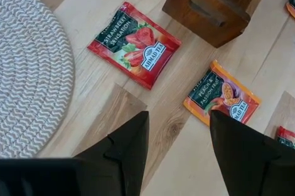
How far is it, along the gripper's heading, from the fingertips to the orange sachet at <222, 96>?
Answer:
The fingertips would draw even with the orange sachet at <222, 96> after a forward move of 11.4 centimetres.
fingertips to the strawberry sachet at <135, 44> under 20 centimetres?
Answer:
Yes.
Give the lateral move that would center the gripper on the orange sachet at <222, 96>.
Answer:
Compared with the fingertips, the orange sachet at <222, 96> sits off to the side by 5.7 centimetres right.
